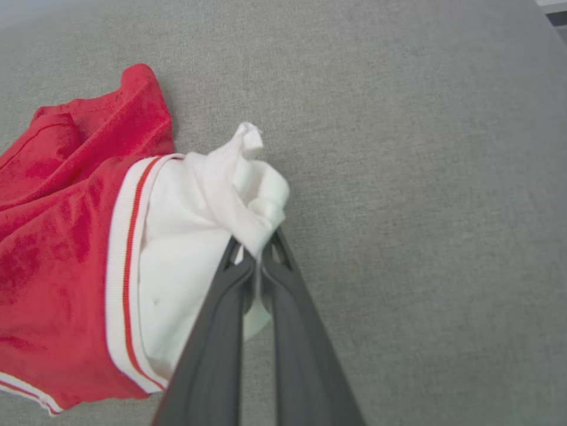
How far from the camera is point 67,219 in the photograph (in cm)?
14.5

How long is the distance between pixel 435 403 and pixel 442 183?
0.426ft

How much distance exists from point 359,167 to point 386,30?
128 millimetres

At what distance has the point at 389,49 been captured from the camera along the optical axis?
231 millimetres

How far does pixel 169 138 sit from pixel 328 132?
0.12 metres

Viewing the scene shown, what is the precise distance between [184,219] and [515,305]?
192 millimetres

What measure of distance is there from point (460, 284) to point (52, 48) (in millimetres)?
416

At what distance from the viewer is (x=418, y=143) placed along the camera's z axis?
0.20 meters

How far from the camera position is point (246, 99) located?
220mm

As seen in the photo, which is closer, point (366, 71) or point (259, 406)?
point (259, 406)

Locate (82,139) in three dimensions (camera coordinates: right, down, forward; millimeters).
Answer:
(-155, -57, 205)

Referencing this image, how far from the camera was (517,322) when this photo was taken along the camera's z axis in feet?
0.57

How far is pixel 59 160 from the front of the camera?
18.7 cm

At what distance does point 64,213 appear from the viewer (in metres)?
0.15

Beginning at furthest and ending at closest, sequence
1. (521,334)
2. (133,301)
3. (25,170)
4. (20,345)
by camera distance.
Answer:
(25,170) → (521,334) → (20,345) → (133,301)

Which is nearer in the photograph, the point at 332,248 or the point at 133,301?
the point at 133,301

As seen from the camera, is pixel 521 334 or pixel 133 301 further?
pixel 521 334

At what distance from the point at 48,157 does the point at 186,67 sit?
0.425ft

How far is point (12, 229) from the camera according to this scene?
0.560 ft

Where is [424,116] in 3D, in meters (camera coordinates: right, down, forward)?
(0.099, -0.068, 0.211)

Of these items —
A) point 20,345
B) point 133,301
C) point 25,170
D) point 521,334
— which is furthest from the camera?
point 25,170

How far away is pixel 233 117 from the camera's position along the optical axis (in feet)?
0.71

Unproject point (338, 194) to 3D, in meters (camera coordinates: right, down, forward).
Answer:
(0.036, -0.013, 0.195)
